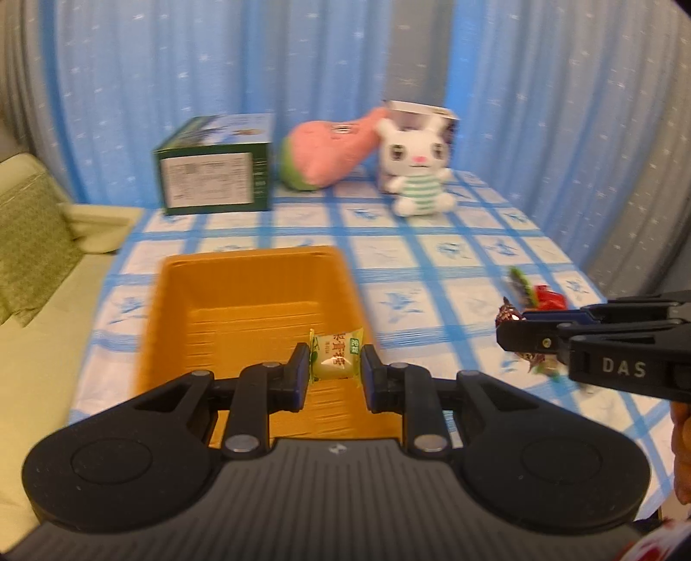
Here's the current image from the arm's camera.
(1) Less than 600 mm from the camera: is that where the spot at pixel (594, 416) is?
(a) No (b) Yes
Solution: b
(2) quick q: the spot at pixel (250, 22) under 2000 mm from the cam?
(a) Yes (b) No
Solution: a
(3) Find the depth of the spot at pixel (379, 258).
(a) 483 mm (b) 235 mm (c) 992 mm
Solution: a
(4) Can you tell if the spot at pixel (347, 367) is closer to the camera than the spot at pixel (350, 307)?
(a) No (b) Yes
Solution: b
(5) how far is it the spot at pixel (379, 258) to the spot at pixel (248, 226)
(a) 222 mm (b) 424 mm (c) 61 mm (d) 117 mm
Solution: a
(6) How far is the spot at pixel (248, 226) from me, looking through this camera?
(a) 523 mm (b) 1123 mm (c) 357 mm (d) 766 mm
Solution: a
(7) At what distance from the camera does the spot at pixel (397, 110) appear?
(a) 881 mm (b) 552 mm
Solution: b
